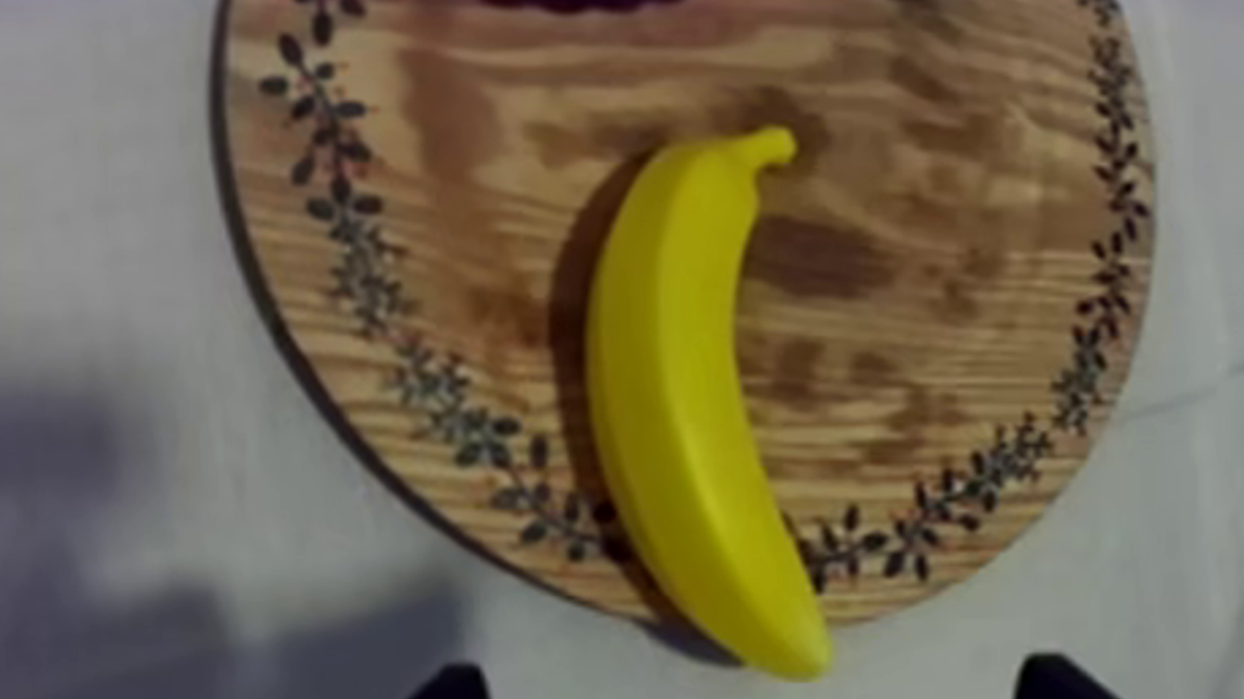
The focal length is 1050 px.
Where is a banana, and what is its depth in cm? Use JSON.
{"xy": [678, 396], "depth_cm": 24.6}
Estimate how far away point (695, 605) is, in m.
0.27
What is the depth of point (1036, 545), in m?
0.36
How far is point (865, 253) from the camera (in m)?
0.32
